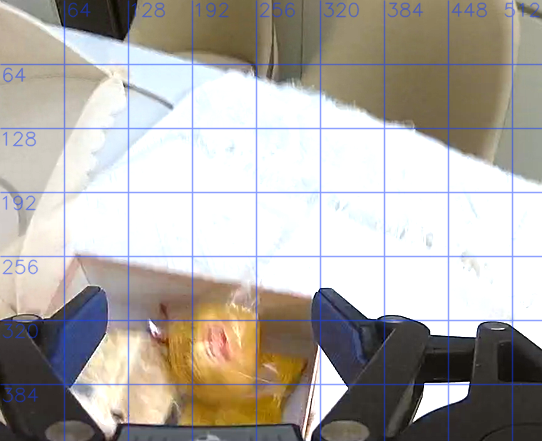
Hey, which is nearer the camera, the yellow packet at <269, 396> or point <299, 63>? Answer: The nearer one is the yellow packet at <269, 396>.
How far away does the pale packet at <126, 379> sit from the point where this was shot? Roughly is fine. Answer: It's about 12 inches away.
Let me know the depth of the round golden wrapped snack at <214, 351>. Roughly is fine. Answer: The depth is 12 inches.
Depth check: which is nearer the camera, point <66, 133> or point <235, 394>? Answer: Point <235, 394> is closer.
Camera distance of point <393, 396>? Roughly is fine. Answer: Point <393, 396> sits about 3 inches away.
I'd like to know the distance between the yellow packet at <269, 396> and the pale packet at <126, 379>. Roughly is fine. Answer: It's about 4 inches.
